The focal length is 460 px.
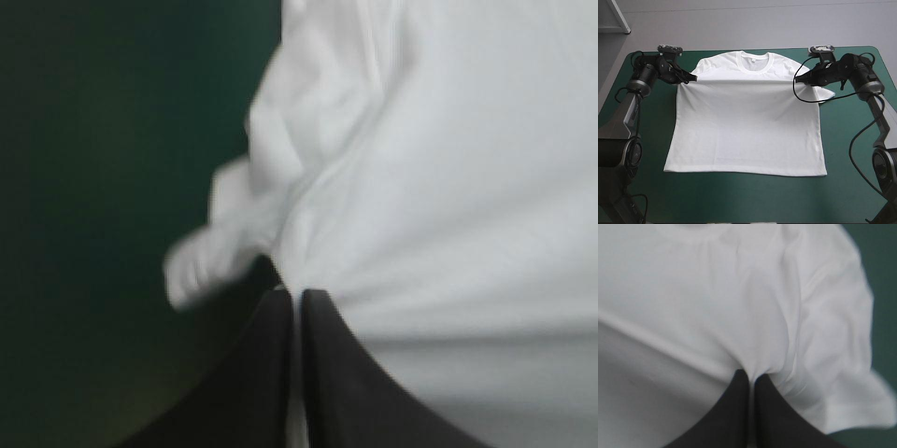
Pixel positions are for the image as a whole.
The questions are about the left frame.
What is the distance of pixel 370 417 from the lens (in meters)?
0.065

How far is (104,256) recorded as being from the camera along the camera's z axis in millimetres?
269

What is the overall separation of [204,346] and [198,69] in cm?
16.3

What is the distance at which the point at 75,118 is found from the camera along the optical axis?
285 mm

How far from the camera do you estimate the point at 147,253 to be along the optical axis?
10.49 inches

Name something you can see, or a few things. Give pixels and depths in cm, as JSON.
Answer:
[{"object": "teal-green cover", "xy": [94, 188], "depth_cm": 27.7}]

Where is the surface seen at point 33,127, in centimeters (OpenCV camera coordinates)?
(-16.0, -4.5, 28.7)

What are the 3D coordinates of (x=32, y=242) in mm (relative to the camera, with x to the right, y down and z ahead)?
(-154, 25, 275)

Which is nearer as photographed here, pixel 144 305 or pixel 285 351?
pixel 285 351

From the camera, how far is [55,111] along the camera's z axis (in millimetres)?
287

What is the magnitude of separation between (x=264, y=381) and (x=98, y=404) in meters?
0.220

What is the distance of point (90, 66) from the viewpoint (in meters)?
0.289

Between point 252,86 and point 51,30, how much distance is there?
13.8 centimetres

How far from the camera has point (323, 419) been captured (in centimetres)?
6.7

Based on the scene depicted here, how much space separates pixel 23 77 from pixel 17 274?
0.123 m

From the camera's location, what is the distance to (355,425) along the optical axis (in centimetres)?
6.3

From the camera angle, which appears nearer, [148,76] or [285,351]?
[285,351]
